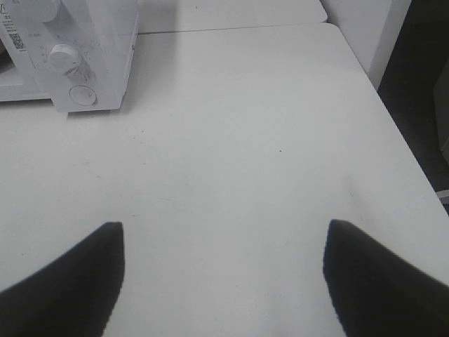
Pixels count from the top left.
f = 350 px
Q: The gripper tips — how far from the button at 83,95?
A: It measures 44.3 cm.
